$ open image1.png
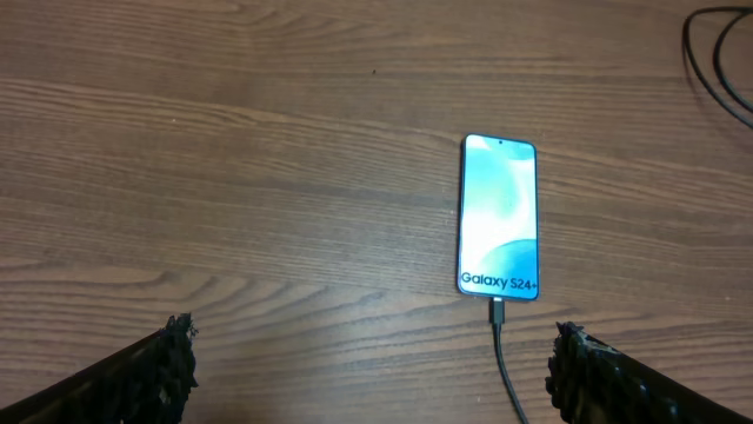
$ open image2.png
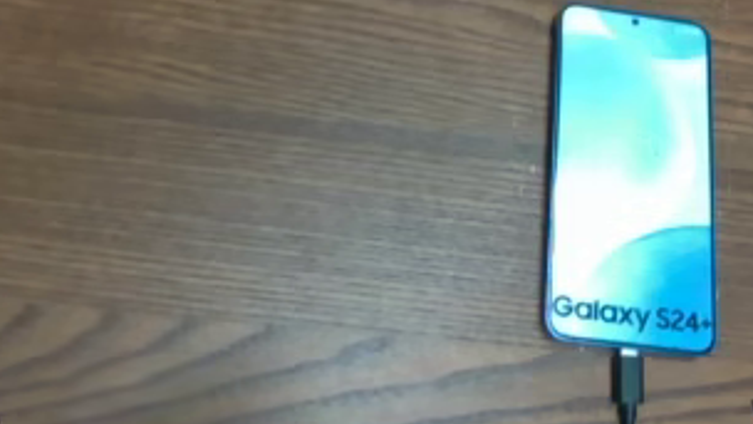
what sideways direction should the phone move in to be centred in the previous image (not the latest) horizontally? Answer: Left
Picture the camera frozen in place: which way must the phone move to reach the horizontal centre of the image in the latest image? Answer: Left
